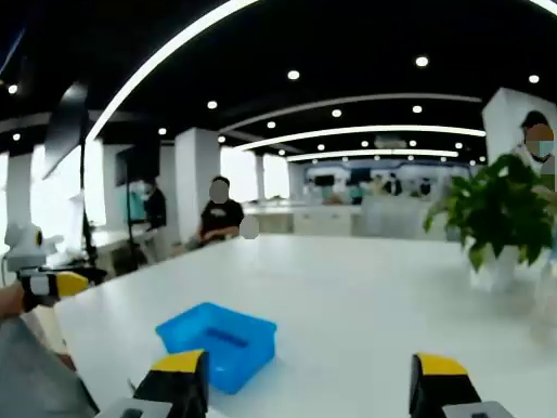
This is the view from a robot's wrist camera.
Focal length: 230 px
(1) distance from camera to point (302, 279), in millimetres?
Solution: Looks like 609 mm.
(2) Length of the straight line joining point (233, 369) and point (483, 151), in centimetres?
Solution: I'd say 582.1 cm.
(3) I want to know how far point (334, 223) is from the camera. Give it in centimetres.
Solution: Estimated at 272.4 cm.
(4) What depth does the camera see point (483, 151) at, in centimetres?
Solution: Roughly 348.4 cm.
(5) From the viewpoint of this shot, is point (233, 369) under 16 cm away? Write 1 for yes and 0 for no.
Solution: 0
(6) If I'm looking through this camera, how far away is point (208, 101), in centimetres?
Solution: It's about 338.3 cm away.
